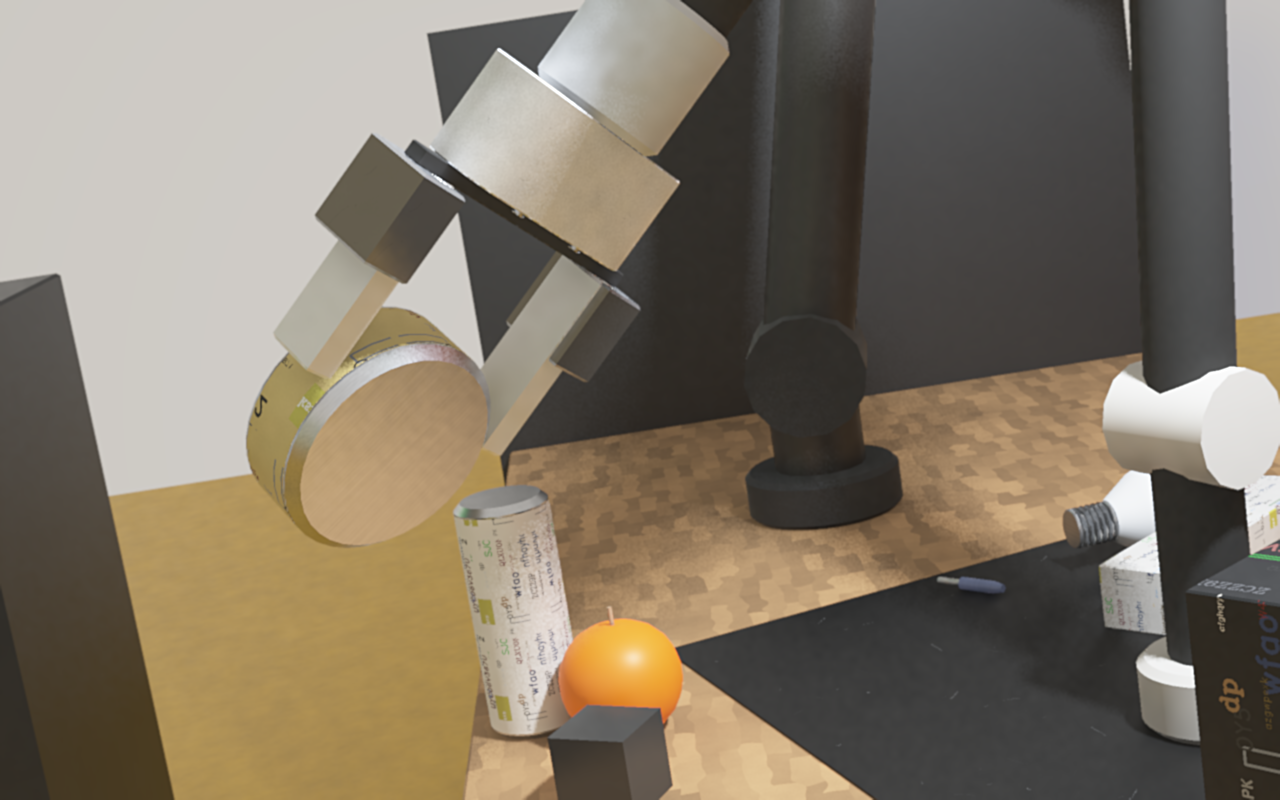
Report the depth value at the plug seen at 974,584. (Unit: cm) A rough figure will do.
~117 centimetres
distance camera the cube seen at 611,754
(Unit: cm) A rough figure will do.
~91 centimetres
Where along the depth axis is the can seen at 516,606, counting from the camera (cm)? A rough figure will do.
~103 centimetres
